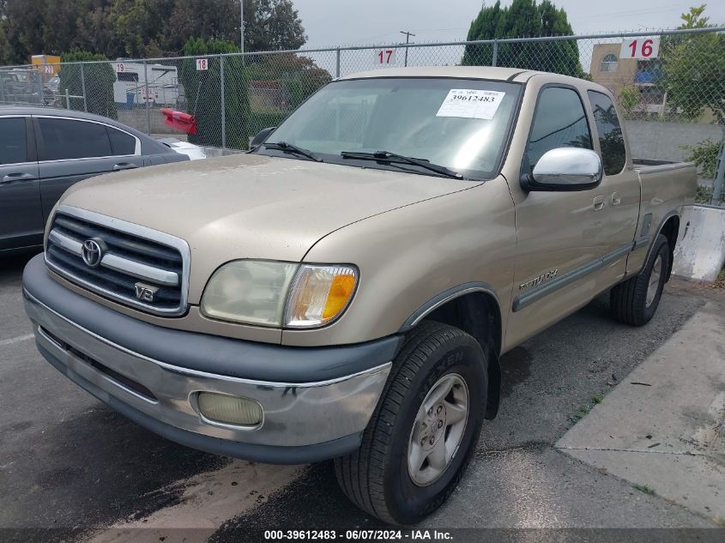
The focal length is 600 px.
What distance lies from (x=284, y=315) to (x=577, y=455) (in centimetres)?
198

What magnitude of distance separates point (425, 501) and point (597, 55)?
7122mm

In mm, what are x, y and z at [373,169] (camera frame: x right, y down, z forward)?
(55, -507, 2957)

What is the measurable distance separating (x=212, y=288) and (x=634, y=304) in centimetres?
391

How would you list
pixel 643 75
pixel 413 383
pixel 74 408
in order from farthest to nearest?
pixel 643 75 > pixel 74 408 > pixel 413 383

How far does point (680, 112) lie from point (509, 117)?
518cm

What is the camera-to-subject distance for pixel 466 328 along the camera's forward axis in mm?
2803

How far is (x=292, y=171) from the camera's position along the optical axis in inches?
115

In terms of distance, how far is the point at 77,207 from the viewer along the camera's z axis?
2572mm

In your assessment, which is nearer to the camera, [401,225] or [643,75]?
[401,225]

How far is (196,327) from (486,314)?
4.59 feet

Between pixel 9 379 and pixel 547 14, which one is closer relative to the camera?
pixel 9 379

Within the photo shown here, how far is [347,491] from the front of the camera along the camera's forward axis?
233 centimetres

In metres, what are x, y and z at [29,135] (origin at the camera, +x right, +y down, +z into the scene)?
(-3.23, -1.31, 5.78)

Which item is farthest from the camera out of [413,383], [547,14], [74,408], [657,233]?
[547,14]

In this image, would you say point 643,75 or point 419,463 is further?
point 643,75

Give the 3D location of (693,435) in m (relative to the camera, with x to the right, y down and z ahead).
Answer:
(1.89, 0.94, 3.40)

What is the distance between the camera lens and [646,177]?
4.27 m

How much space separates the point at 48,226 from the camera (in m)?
2.80

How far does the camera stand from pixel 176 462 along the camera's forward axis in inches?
116

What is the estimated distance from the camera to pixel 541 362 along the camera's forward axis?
14.1 feet

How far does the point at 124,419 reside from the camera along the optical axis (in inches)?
130

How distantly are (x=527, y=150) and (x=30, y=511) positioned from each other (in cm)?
282
